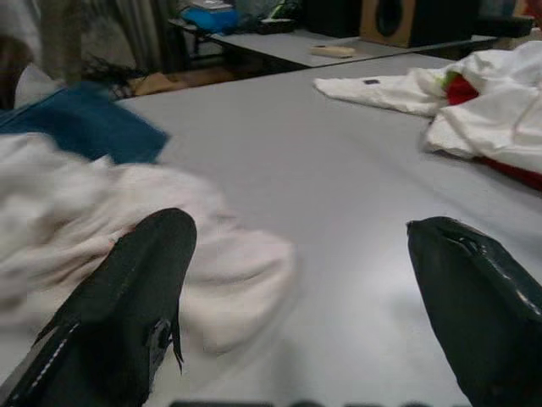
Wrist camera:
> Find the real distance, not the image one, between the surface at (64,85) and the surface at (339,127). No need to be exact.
~101 cm
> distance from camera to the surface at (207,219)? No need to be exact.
~23 cm
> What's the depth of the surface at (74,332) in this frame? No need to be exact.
~6 cm
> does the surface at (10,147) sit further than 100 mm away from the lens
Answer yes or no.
Yes
